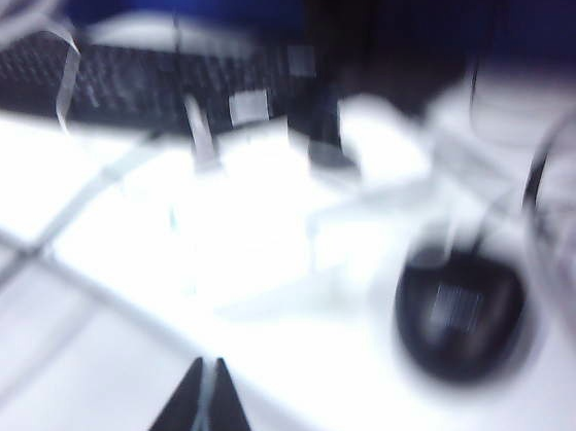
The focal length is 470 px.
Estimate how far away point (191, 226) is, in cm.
29.9
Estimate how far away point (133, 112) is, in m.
0.446
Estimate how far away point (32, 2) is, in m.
0.724
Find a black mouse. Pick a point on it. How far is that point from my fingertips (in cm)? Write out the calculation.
Where the fingertips would meet: at (208, 366), depth ≈ 9.6 cm
Black mouse: at (460, 307), depth ≈ 22.2 cm
Forward = object depth − fingertip depth = 22.2 − 9.6 = 12.6 cm
Right of the fingertips ≈ 10.7 cm
Down from the fingertips ≈ 2.1 cm
Total distance = √(forward² + right² + down²) = √(12.6² + 10.7² + 2.1²) = 16.7 cm
